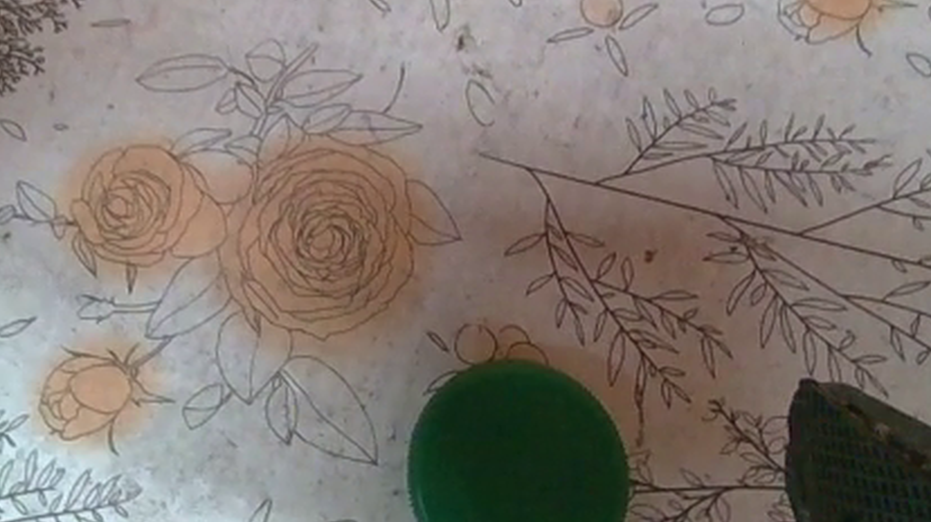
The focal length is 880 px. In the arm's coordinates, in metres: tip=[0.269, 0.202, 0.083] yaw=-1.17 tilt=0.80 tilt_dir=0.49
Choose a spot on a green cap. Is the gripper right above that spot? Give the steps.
Green cap: pixel (518, 455)
Going straight down, the gripper lands at: (406, 436)
Error right in the image ≈ 0.019 m
Error up in the image ≈ -0.003 m
Image right, in the arm's axes = (cos(yaw), sin(yaw)) = (cos(-1.17), sin(-1.17)) = (0.390, -0.921)
Image up, in the arm's axes = (-sin(yaw), cos(yaw)) = (0.921, 0.390)
Move = error right × image right + error up × image up = 0.019 × (0.390, -0.921) + (-0.003) × (0.921, 0.390) = (0.005, -0.019) m
Target = tip + move = (0.269, 0.202) + (0.005, -0.019) = (0.274, 0.183) m
Length of the move = √(0.005² + (-0.019)²) = 0.01965 m
Lined up (within 0.02 m)? 0.01965 < 0.02, so yes
